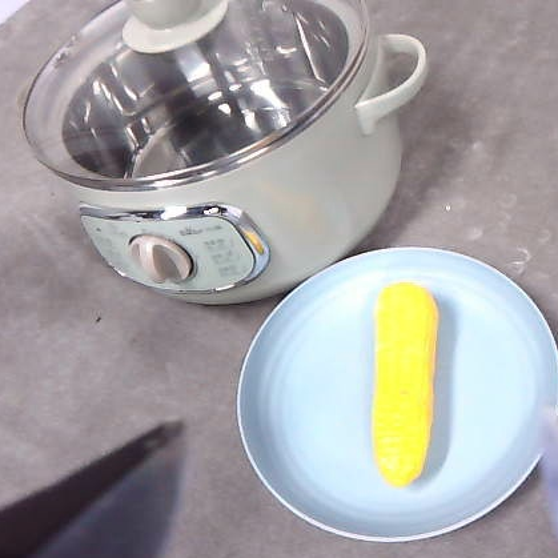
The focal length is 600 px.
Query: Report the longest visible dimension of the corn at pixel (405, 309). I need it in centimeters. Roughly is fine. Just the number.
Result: 13
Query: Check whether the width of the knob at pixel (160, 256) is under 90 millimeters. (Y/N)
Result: Y.
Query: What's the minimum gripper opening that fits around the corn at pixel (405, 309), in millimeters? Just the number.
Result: 34
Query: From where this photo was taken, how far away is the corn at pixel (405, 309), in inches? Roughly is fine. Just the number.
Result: 15
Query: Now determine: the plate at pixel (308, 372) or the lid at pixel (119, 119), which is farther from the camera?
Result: lid
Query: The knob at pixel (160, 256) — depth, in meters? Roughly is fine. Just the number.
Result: 0.37
